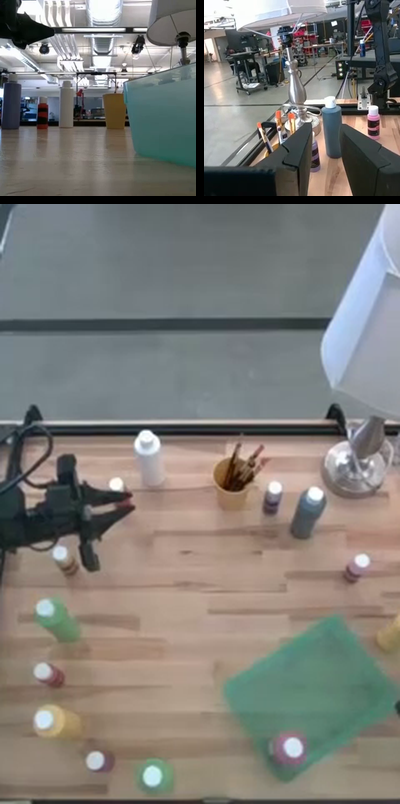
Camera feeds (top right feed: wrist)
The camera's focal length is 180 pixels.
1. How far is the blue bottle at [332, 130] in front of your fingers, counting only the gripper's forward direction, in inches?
~11.4 inches
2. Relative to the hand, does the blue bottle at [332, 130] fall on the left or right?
right
